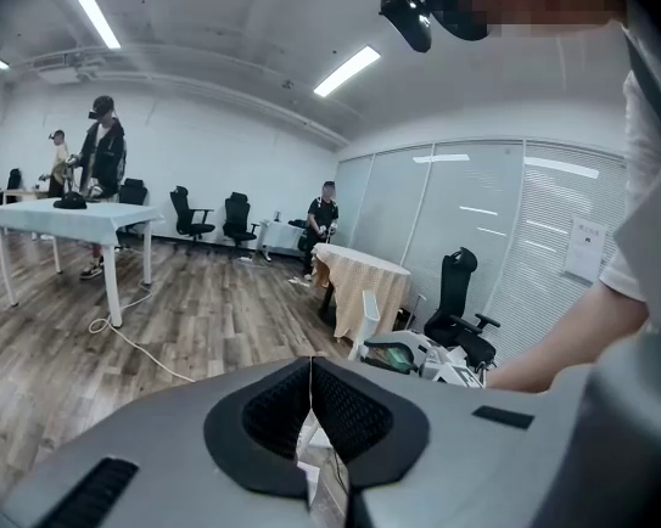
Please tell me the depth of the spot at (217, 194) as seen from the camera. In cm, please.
Roughly 306.3 cm.

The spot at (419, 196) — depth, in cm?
Roughly 227.7 cm.

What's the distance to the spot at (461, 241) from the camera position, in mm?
Roughly 1792 mm.

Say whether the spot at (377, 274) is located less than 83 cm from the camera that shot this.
No.

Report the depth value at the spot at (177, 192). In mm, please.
Roughly 2382 mm.

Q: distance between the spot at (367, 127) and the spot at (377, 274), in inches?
Roughly 133.5 in.

